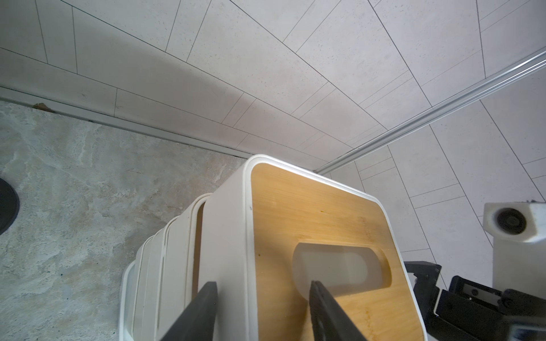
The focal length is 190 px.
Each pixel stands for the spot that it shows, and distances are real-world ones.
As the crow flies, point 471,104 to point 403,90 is 0.237 m.
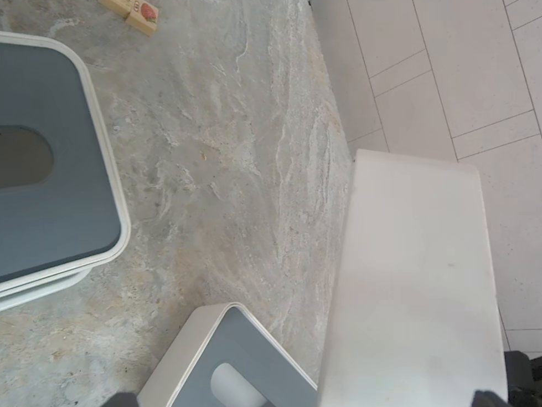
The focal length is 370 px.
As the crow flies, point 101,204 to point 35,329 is 0.161 m.
